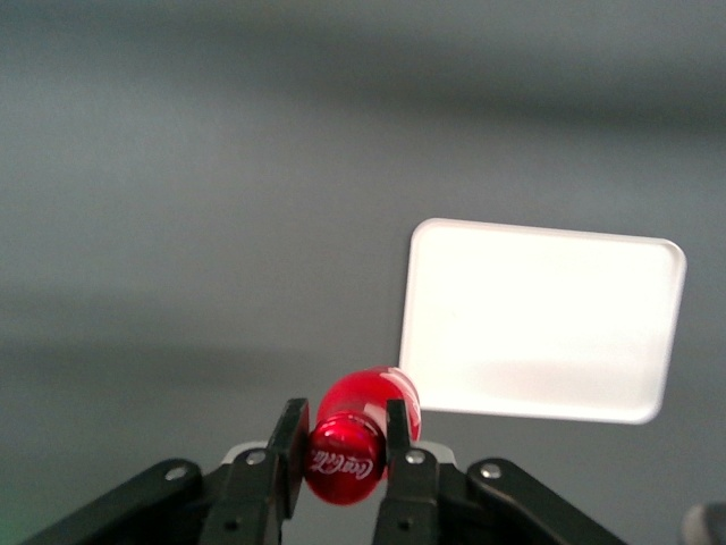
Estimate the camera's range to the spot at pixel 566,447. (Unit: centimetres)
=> Approx. 64.2 centimetres
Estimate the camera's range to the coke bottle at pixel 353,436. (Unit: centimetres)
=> Approx. 13.3 centimetres
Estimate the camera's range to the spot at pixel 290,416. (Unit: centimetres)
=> Approx. 13.7 centimetres
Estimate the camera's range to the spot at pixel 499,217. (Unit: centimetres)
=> Approx. 59.7 centimetres
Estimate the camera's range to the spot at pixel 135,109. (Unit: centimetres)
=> Approx. 57.3 centimetres
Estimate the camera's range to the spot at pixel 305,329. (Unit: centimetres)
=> Approx. 61.4 centimetres
